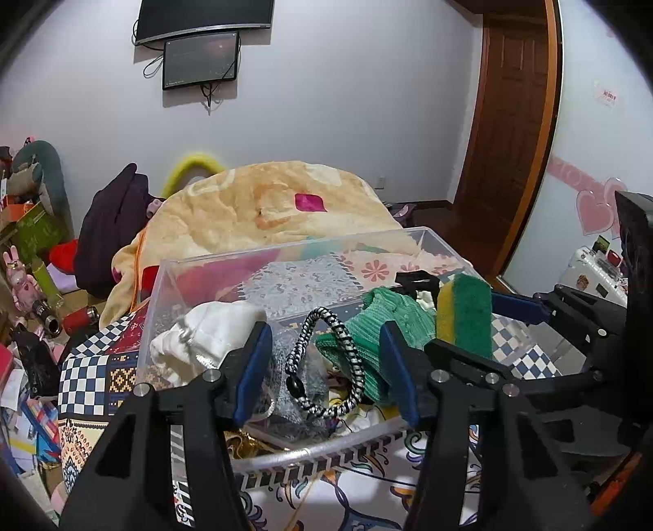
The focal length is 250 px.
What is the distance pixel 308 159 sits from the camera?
4.850ft

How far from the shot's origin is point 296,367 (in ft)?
0.420

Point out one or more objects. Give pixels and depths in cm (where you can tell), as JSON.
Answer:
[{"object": "green-and-yellow sponge", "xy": [465, 315], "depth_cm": 14.3}, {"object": "clear plastic bin", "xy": [172, 282]}, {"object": "green knit glove", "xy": [401, 312], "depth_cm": 15.9}, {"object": "white cloth", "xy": [204, 335], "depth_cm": 10.5}, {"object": "wooden door", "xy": [510, 143], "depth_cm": 139.2}, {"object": "rolled orange blanket", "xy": [278, 208], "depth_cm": 63.0}]

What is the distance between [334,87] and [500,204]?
5.028 feet

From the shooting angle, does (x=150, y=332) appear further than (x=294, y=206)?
No

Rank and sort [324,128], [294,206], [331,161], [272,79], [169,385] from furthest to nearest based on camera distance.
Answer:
[331,161] → [324,128] → [272,79] → [294,206] → [169,385]

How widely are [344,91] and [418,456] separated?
1.650 metres

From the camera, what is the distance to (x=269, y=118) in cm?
122.3

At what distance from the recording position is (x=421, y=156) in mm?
1801

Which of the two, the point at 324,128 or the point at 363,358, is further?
the point at 324,128

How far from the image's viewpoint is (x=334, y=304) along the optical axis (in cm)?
25.2

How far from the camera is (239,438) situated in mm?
124

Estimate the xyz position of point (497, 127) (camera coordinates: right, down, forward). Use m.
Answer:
(1.379, -1.100, 1.456)

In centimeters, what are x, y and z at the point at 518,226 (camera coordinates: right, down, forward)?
(100.8, -19.4, 102.6)

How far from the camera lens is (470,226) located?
201.2cm

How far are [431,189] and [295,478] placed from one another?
2326 mm

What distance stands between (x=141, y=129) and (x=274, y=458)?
151.7 cm

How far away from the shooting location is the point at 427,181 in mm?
2001
